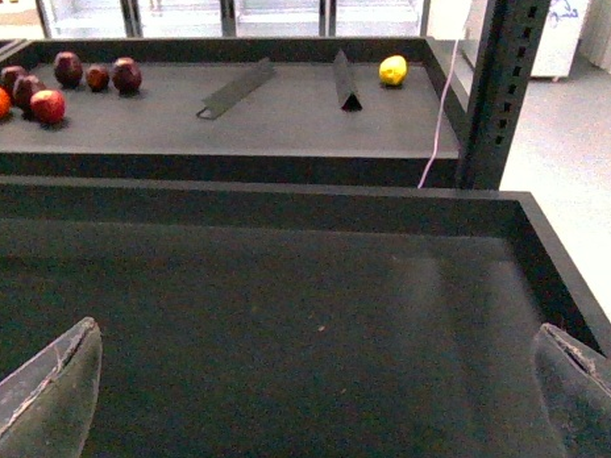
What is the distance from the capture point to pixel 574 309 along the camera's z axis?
61.4cm

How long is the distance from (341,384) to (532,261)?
32.8 centimetres

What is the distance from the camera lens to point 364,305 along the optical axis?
27.38 inches

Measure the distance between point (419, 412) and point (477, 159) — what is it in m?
0.398

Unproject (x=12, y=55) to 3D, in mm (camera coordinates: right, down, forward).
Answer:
(-831, -492, 1424)

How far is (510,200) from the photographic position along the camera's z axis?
30.86 inches

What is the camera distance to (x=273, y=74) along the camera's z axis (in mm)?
1434

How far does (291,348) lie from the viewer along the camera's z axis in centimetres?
63.2

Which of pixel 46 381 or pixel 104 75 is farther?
pixel 104 75

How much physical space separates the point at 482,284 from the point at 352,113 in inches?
23.25

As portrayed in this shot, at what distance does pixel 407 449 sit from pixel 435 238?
37.5cm

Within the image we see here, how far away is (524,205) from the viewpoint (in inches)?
30.56

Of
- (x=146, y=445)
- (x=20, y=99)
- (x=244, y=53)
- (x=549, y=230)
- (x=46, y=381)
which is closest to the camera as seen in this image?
(x=46, y=381)

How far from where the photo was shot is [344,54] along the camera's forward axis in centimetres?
142.7

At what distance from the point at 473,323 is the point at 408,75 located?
908 mm

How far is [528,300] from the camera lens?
70.9cm

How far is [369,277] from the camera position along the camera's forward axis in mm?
744

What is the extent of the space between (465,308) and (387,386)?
17.4 centimetres

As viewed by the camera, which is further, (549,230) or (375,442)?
(549,230)

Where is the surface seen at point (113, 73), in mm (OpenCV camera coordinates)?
(-491, -400, 1309)

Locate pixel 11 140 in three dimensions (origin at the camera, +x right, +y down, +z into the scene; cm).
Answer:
(-64.2, -19.4, 109.9)

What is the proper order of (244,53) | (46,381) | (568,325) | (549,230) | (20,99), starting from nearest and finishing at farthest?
(46,381) < (568,325) < (549,230) < (20,99) < (244,53)

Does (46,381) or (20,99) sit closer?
(46,381)
